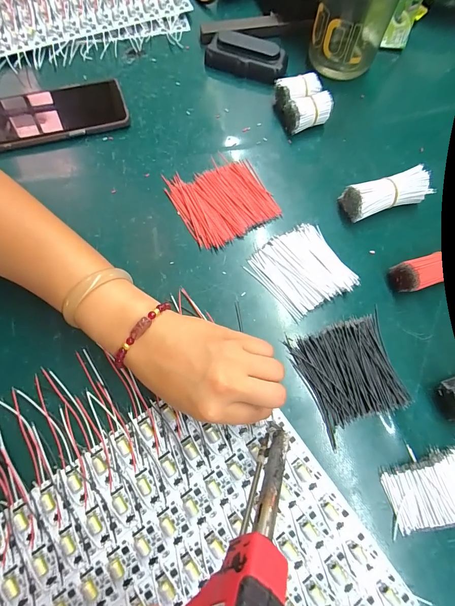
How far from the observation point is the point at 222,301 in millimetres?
318

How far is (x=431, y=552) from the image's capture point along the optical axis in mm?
256

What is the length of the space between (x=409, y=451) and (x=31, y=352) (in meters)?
0.353

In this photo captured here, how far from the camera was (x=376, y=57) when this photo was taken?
421 millimetres

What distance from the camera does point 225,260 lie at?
334 millimetres

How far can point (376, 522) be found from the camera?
0.261 m

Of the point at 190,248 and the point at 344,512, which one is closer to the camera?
the point at 344,512

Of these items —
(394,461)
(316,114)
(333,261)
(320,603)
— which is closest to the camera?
(320,603)

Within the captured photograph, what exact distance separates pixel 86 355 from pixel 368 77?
49.3 centimetres

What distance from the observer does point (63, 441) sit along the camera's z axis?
10.54 inches

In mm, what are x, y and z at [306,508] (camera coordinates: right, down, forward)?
(66, 171, 261)

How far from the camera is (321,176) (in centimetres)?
37.1

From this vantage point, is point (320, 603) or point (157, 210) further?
point (157, 210)

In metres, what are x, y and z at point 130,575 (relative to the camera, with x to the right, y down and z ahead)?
(-0.075, 0.209, 0.240)

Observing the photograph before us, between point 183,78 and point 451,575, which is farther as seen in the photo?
point 183,78

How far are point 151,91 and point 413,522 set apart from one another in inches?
21.21

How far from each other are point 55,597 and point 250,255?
0.328 m

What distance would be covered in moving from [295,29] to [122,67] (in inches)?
9.51

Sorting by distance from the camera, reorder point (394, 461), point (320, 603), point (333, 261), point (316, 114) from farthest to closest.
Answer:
point (316, 114) → point (333, 261) → point (394, 461) → point (320, 603)

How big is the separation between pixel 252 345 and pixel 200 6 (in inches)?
20.16

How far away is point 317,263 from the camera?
0.326m

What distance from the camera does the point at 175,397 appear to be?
8.80 inches

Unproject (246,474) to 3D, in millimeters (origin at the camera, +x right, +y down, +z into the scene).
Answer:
(16, 146, 267)
